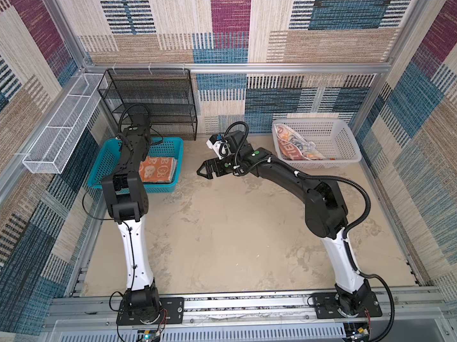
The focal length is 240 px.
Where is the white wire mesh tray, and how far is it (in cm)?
(73, 113), 83.0 cm
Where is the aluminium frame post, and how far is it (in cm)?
(358, 126), 120.3 cm
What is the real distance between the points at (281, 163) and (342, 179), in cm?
18.0
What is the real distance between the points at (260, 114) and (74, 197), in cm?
85.9
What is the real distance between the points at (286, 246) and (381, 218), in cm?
40.5
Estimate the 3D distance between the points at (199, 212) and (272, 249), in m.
0.31
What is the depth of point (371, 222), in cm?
92.4
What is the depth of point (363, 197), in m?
0.51
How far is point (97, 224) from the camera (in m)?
0.98
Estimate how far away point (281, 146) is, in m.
1.12
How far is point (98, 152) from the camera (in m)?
1.03
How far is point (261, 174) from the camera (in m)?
0.70
